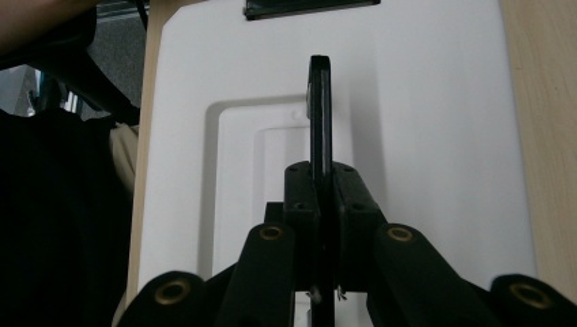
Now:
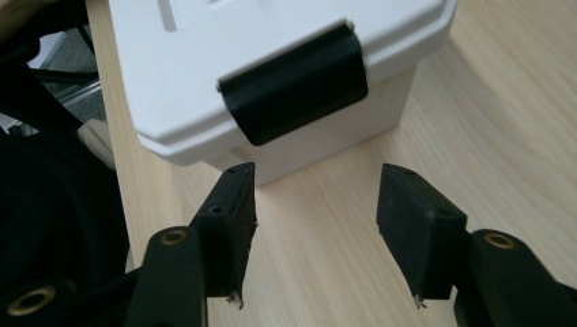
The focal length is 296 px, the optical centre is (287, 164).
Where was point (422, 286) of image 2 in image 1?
on the gripper
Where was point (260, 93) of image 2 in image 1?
out of view
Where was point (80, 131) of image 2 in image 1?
[112, 136]
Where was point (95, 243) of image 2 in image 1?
[96, 281]
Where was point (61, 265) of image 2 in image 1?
[60, 294]
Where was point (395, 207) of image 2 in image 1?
on the gripper
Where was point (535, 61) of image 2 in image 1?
out of view
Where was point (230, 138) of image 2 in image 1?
out of view
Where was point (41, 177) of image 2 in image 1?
[60, 201]
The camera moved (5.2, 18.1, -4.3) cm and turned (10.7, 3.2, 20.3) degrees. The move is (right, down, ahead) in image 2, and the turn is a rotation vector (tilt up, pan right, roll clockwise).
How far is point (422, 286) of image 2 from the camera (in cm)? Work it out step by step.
Same point in image 1: it moves with the camera, so can't triangulate
Estimated depth ≈ 7.5 cm
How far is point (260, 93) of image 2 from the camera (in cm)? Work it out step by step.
Same point in image 1: out of view, so can't triangulate
Estimated depth ≈ 14.1 cm
